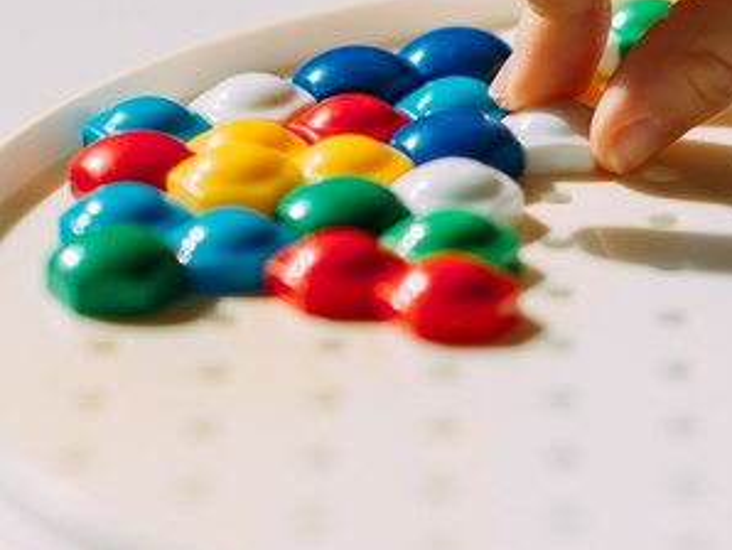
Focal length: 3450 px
[INFO] pixel (654, 492) depth from viewpoint: 0.402 m
[INFO] 3D dist the mosaic peg near (337, 276) to the white mosaic peg near (460, 187): 0.028 m
[INFO] depth reading for the blue mosaic peg near (146, 119): 0.489 m
[INFO] lens-to-white mosaic peg near (460, 187) distance: 0.461 m
